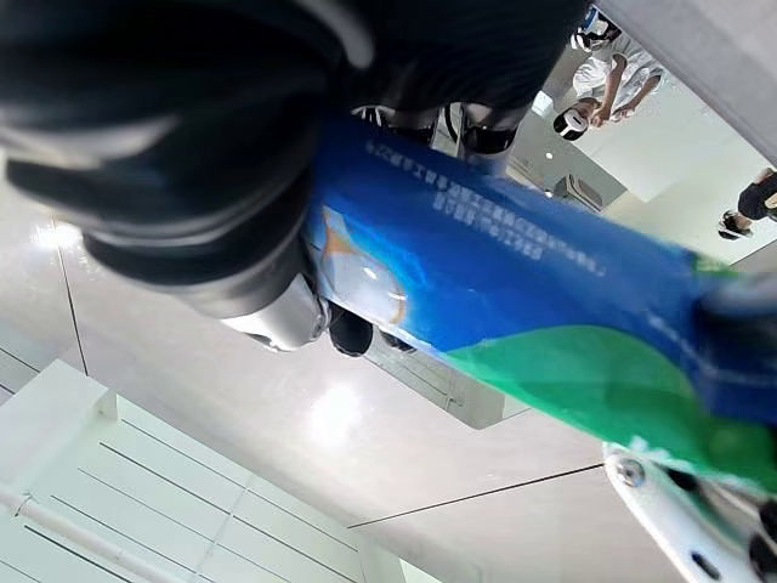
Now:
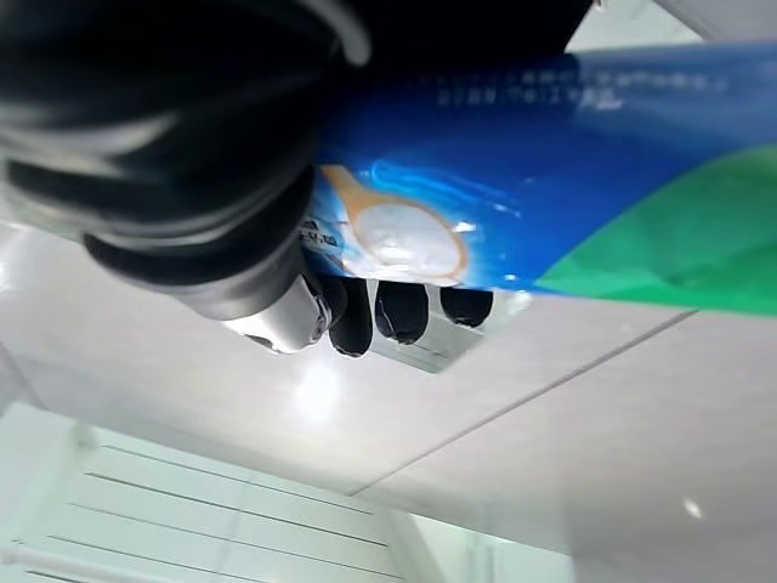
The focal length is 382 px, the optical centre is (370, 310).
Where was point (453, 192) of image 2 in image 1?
moved
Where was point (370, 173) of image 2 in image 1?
moved
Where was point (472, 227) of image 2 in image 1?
moved
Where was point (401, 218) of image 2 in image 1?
moved
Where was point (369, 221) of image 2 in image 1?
moved
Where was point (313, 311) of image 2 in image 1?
on the gripper
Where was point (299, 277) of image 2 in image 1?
on the gripper
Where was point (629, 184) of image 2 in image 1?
moved
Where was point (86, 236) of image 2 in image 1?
on the gripper
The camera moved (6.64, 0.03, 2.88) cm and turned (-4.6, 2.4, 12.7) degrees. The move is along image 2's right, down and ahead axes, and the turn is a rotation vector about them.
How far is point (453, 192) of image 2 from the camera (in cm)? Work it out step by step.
Same point in image 1: it moved, so can't triangulate
Depth ≈ 7.2 cm
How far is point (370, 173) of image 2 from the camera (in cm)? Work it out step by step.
Same point in image 1: it moved, so can't triangulate
Depth ≈ 7.9 cm
